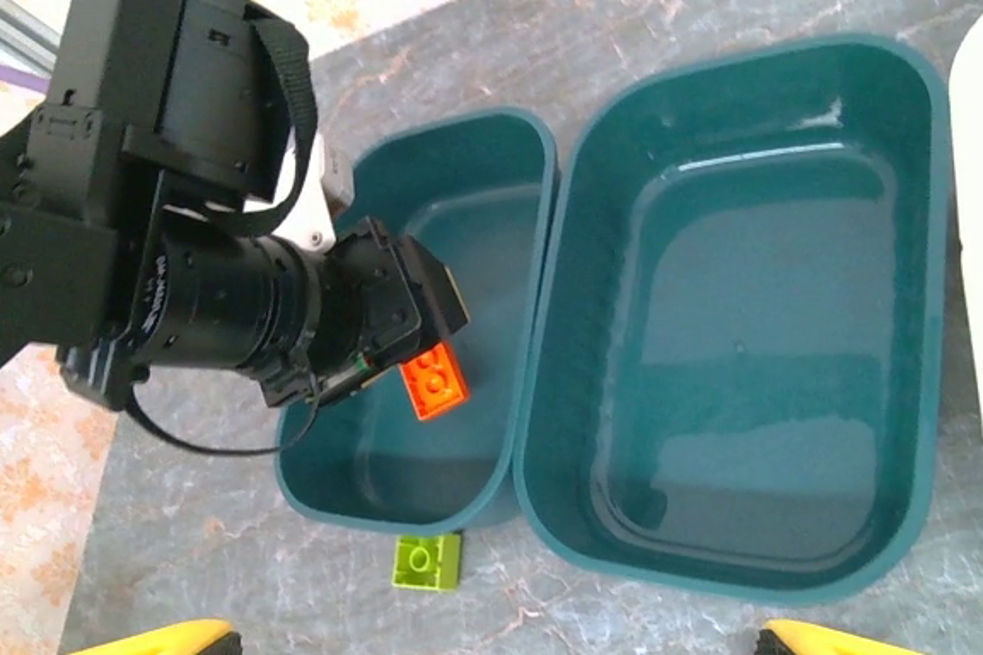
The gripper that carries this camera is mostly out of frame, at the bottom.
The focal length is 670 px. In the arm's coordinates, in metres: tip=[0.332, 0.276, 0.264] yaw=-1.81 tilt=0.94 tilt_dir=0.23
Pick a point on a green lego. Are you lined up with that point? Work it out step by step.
Green lego: at (427, 560)
Going straight down, the gripper lands at: (792, 645)
Offset right in the image ≈ -0.189 m
Offset up in the image ≈ 0.049 m
Image right, in the arm's axes = (cos(yaw), sin(yaw)) = (cos(-1.81), sin(-1.81)) = (-0.237, -0.972)
Image up, in the arm's axes = (-sin(yaw), cos(yaw)) = (0.972, -0.237)
Move = offset right · image right + offset up · image up = -0.189 · (-0.237, -0.972) + 0.049 · (0.972, -0.237) = (0.092, 0.172) m
Target = tip + move = (0.332, 0.276) + (0.092, 0.172) = (0.424, 0.448) m
Length of the move = √(0.092² + 0.172²) = 0.195 m
Lined up (within 0.02 m)? 0.195 ≥ 0.02, so no
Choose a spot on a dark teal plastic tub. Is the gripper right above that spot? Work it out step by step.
Dark teal plastic tub: at (731, 410)
Going straight down, the gripper lands at: (792, 645)
Offset right in the image ≈ -0.011 m
Offset up in the image ≈ 0.110 m
Image right, in the arm's axes = (cos(yaw), sin(yaw)) = (cos(-1.81), sin(-1.81)) = (-0.237, -0.972)
Image up, in the arm's axes = (-sin(yaw), cos(yaw)) = (0.972, -0.237)
Move = offset right · image right + offset up · image up = -0.011 · (-0.237, -0.972) + 0.110 · (0.972, -0.237) = (0.110, -0.015) m
Target = tip + move = (0.332, 0.276) + (0.110, -0.015) = (0.442, 0.261) m
Length of the move = √(0.110² + (-0.015)²) = 0.111 m
Lined up (within 0.02 m)? 0.111 ≥ 0.02, so no
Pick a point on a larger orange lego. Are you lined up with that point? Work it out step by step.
Larger orange lego: at (436, 381)
Going straight down, the gripper lands at: (792, 645)
Offset right in the image ≈ -0.170 m
Offset up in the image ≈ 0.150 m
Image right, in the arm's axes = (cos(yaw), sin(yaw)) = (cos(-1.81), sin(-1.81)) = (-0.237, -0.972)
Image up, in the arm's axes = (-sin(yaw), cos(yaw)) = (0.972, -0.237)
Move = offset right · image right + offset up · image up = -0.170 · (-0.237, -0.972) + 0.150 · (0.972, -0.237) = (0.186, 0.130) m
Target = tip + move = (0.332, 0.276) + (0.186, 0.130) = (0.518, 0.406) m
Length of the move = √(0.186² + 0.130²) = 0.227 m
Lined up (within 0.02 m)? 0.227 ≥ 0.02, so no
